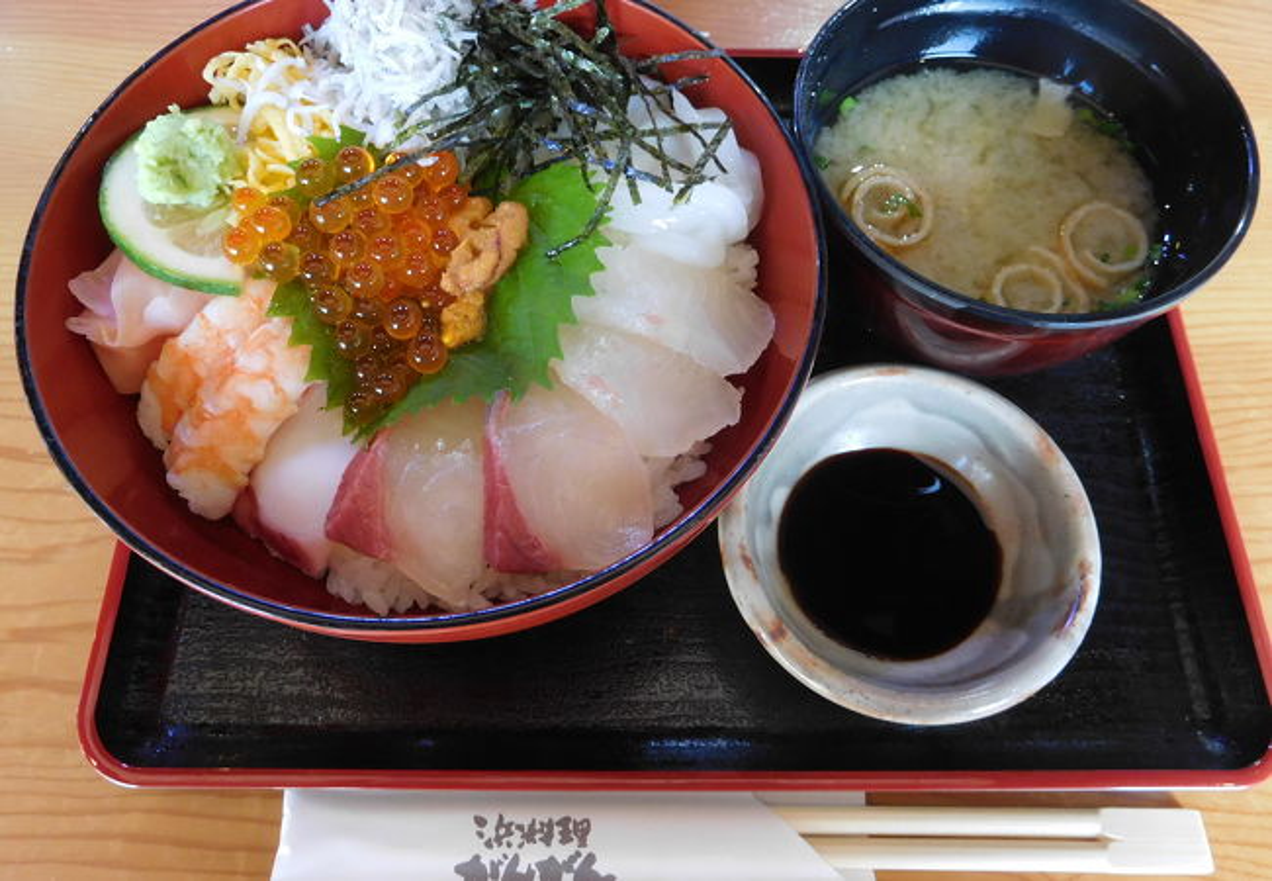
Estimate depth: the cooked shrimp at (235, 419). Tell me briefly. Roughly 275 millimeters from the viewpoint.
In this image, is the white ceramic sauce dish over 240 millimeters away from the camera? yep
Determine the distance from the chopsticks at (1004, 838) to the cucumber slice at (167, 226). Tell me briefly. roughly 243 millimeters
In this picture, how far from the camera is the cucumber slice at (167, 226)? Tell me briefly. The camera is 286 millimeters from the cucumber slice at (167, 226).
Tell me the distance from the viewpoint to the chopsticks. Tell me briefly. It's roughly 272 millimeters from the lens.
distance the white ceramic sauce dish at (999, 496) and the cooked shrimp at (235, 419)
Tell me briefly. Somewhere around 188 millimeters.
